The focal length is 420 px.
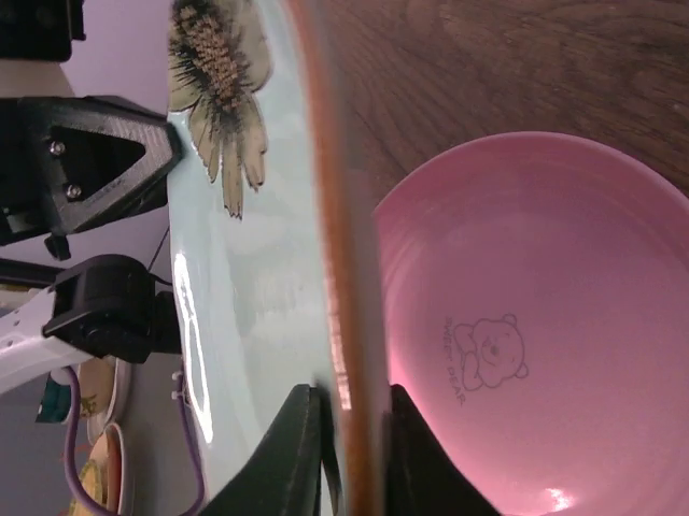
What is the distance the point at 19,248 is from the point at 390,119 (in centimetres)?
65.5

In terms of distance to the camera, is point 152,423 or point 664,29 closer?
point 664,29

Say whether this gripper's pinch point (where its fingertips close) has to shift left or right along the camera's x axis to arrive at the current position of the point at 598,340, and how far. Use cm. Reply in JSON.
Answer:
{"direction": "right", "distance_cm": 10.3}

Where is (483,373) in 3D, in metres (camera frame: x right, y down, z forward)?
(0.069, 0.056, 0.203)

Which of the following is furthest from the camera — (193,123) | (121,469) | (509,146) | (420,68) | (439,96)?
(121,469)

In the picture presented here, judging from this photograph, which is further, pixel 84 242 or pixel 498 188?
pixel 84 242

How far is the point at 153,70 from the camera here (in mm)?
549

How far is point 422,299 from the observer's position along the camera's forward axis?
0.242 meters

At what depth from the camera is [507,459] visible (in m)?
0.184

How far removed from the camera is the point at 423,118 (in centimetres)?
27.8

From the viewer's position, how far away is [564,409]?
6.79 inches

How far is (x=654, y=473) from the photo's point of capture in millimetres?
147

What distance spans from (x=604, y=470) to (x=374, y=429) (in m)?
0.137

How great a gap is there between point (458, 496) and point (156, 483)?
56.9cm

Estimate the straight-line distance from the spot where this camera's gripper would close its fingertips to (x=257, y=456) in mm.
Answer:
37

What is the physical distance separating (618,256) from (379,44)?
25.2 centimetres

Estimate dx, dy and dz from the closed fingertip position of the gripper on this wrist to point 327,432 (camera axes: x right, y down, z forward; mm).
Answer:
(-4, -1, -14)

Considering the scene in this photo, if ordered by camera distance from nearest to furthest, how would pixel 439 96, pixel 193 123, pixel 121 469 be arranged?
1. pixel 193 123
2. pixel 439 96
3. pixel 121 469

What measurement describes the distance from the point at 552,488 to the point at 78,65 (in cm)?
63.4

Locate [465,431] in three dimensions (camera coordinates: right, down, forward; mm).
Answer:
(60, 85, 204)

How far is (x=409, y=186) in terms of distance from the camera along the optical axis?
9.33 inches

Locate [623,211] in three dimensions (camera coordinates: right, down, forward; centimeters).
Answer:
(11.7, -1.9, 17.2)

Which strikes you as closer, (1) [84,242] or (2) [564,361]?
(2) [564,361]

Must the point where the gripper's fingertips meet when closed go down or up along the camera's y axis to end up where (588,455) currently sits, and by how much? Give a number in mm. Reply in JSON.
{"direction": "down", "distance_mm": 42}

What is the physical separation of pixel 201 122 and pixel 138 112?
2.34 inches

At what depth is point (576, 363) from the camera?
17.4cm

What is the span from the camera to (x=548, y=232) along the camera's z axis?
0.196 meters
